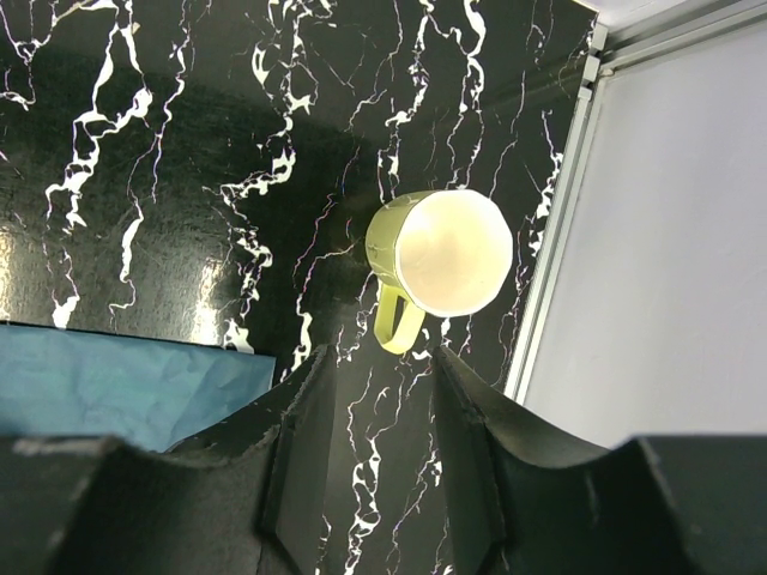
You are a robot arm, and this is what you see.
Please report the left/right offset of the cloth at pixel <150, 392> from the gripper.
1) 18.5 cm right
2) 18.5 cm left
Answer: 2)
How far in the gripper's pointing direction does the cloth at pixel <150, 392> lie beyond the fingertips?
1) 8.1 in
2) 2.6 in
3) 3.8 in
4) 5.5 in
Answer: 3)
